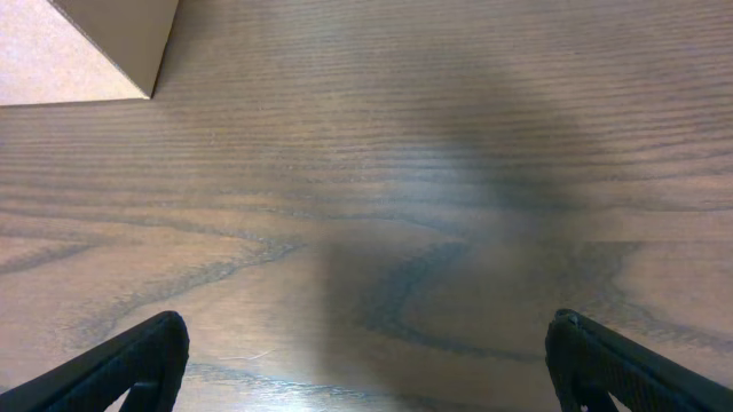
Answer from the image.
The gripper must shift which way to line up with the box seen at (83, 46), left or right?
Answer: left
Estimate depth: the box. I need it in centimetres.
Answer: around 18.9 cm
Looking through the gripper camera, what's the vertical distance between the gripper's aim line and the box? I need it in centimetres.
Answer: up by 6.7 cm
